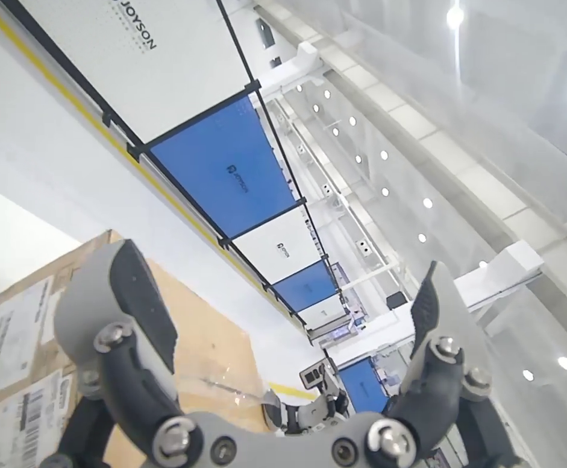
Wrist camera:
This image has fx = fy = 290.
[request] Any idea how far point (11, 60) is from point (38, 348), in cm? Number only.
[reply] 198.9
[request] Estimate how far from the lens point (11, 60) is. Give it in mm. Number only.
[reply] 1423
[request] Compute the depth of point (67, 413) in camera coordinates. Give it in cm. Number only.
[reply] 16.6
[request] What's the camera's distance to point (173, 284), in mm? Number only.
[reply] 333
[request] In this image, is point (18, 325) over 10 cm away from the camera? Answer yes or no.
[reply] Yes.
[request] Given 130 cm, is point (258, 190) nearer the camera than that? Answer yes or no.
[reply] No.
